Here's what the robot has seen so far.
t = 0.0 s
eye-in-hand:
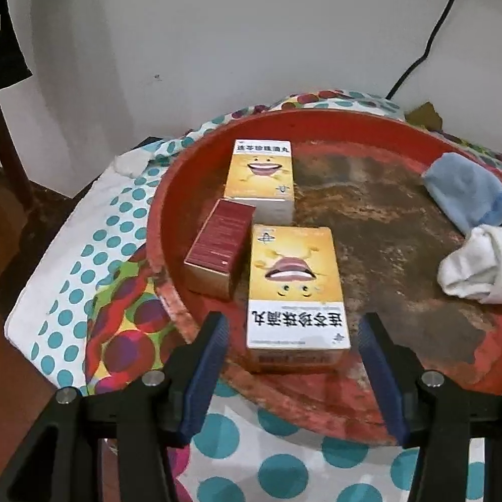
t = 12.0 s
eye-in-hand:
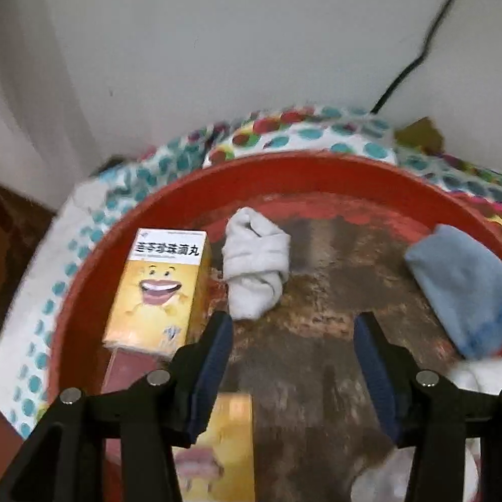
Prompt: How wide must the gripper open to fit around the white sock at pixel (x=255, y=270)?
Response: About 1.6 inches

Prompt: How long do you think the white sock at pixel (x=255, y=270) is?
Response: About 2.7 inches

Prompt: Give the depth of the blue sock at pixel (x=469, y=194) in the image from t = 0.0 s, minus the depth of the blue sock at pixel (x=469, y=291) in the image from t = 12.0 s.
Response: 2.7 inches

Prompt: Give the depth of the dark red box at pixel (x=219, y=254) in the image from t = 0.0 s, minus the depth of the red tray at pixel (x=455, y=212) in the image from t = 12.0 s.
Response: -1.9 inches

